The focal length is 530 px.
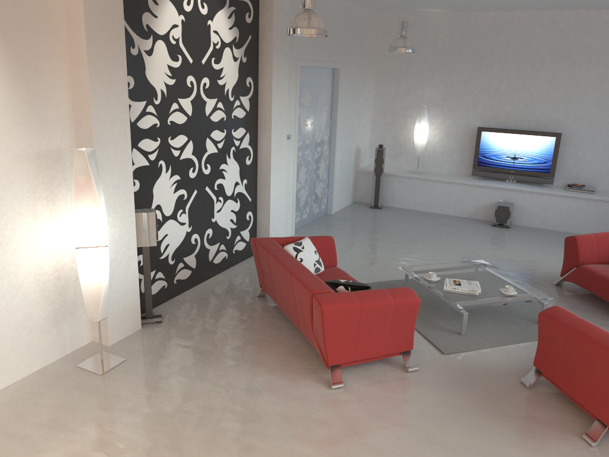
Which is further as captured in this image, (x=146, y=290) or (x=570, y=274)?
(x=570, y=274)

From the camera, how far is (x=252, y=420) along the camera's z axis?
374 cm

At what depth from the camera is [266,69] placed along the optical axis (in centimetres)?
643

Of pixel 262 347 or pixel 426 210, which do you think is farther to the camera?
pixel 426 210

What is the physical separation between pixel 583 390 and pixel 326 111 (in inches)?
236

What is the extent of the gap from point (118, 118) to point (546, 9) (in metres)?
7.38

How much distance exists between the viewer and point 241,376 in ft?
14.0

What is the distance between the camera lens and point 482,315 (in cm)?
553

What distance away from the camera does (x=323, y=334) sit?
13.5 feet

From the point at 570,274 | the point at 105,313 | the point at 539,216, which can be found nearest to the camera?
the point at 105,313

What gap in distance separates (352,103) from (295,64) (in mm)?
2297

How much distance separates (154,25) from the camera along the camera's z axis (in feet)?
15.8

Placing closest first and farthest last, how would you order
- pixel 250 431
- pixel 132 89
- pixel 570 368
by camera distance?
pixel 250 431
pixel 570 368
pixel 132 89

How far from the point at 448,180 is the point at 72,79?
6876 mm

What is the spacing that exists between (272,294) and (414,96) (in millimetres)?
6130

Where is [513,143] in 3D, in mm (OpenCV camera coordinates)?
(3624, -1479, 9142)

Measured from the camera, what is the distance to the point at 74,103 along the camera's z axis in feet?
13.6

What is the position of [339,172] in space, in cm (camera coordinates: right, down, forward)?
(62, -100, 934)

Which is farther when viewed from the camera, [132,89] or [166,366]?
[132,89]

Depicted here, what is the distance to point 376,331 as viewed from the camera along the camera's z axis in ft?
14.1

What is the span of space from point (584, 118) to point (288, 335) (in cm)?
677

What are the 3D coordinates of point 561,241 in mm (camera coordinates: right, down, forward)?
(4012, 200, 8246)

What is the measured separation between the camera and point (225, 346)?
4739 mm
